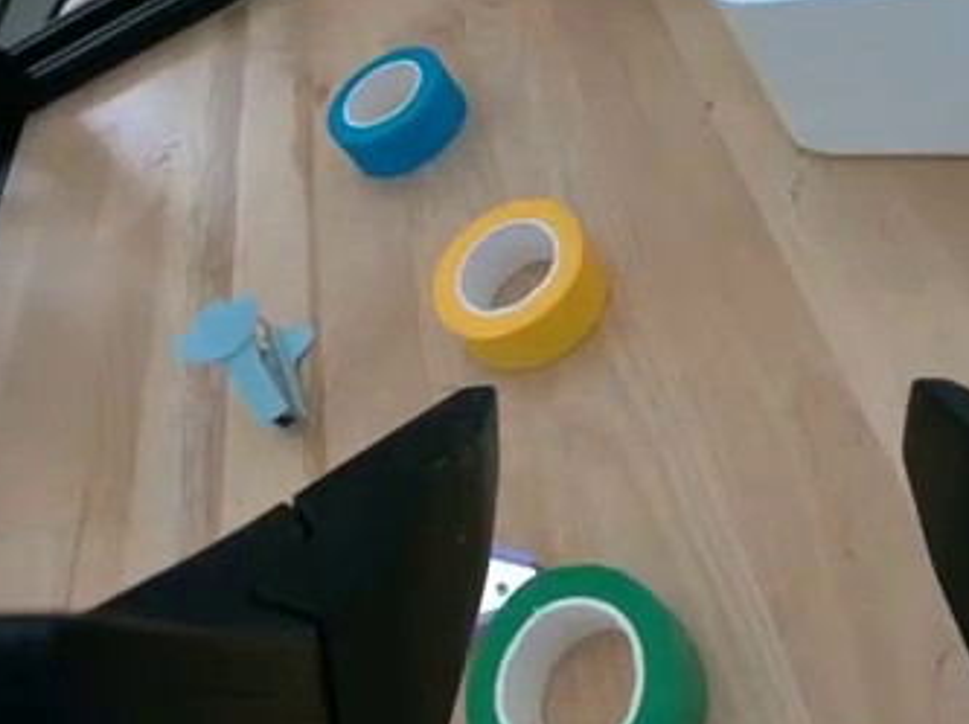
* **the green roll at <583, 600> in-plane end effector correction:** 1.8 centimeters left / 12.2 centimeters down
* **required lateral move for the yellow roll at <525, 330>:** left
* **measured depth of the green roll at <583, 600>:** 25.7 centimeters
* **the yellow roll at <525, 330> forward offset from fingertips along the approach axis:** 20.2 centimeters
